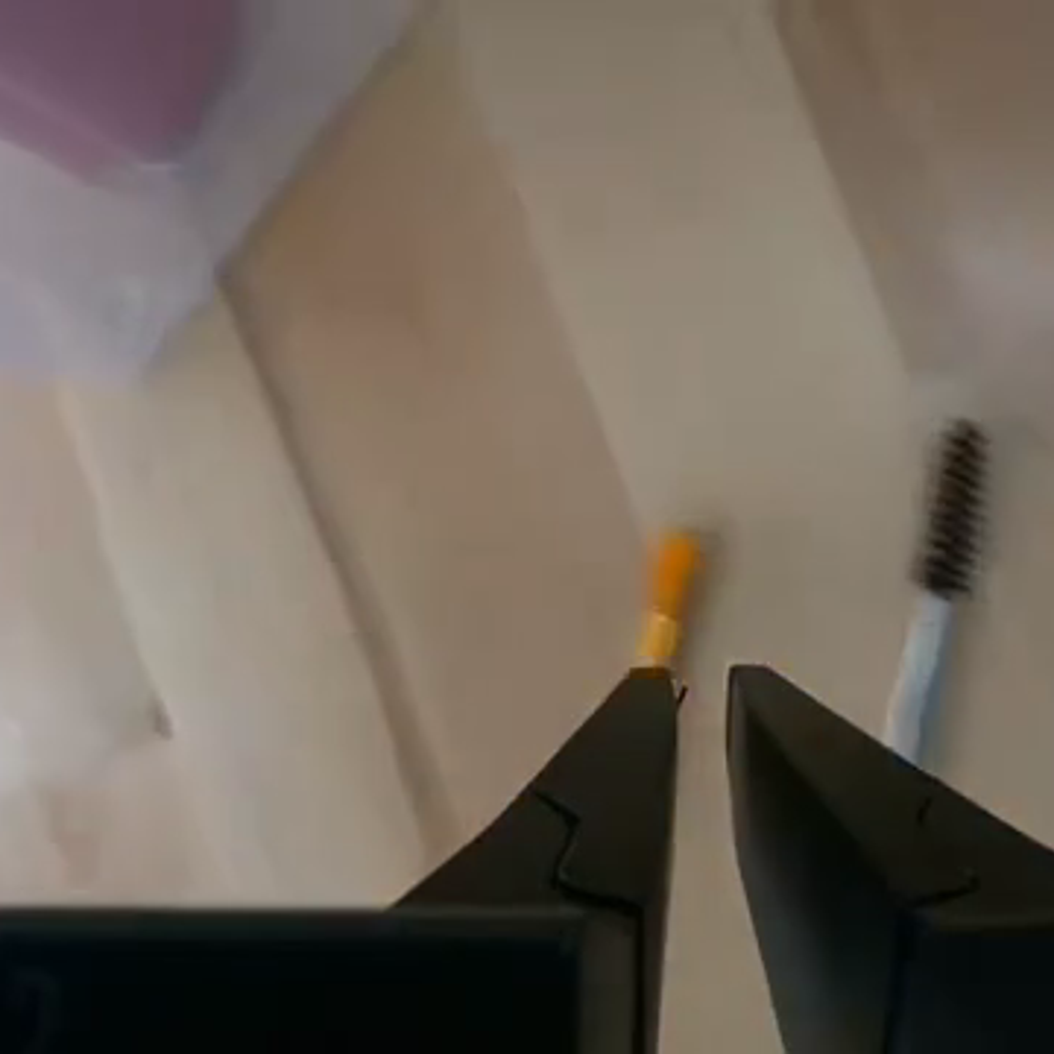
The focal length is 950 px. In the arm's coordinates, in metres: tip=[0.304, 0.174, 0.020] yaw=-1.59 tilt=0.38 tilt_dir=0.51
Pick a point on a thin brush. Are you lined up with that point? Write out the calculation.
Thin brush: at (952, 525)
Spot straight below the gripper: (727, 659)
Error right in the picture ≈ 0.032 m
Error up in the picture ≈ 0.020 m
Picture right, in the arm's axes = (cos(yaw), sin(yaw)) = (cos(-1.59), sin(-1.59)) = (-0.019, -1.000)
Picture up, in the arm's axes = (-sin(yaw), cos(yaw)) = (1.000, -0.019)
Move = error right × picture right + error up × picture up = 0.032 × (-0.019, -1.000) + 0.020 × (1.000, -0.019) = (0.019, -0.032) m
Goal = tip + move = (0.304, 0.174) + (0.019, -0.032) = (0.323, 0.142) m
Distance to move = √(0.019² + (-0.032)²) = 0.037 m
Lined up (within 0.02 m)? 0.037 ≥ 0.02, so no
